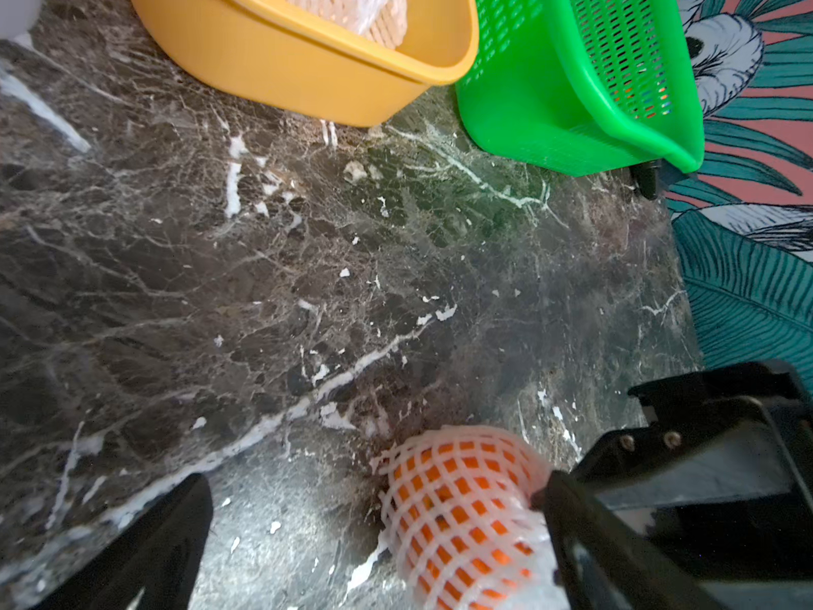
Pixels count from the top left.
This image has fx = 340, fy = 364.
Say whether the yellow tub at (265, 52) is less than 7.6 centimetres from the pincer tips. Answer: No
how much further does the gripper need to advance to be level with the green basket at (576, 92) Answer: 14.3 centimetres
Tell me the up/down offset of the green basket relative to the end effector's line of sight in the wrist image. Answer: 9.6 centimetres up
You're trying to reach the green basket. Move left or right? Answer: Right
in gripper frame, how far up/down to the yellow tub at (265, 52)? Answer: 10.6 centimetres up
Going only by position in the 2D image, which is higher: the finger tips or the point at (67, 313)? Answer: The point at (67, 313)
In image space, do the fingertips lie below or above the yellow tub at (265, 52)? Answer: Below
